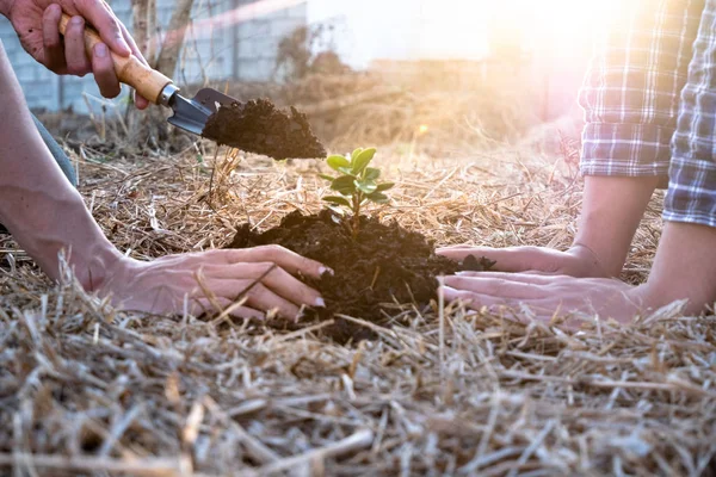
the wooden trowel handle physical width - 2.6 centimeters
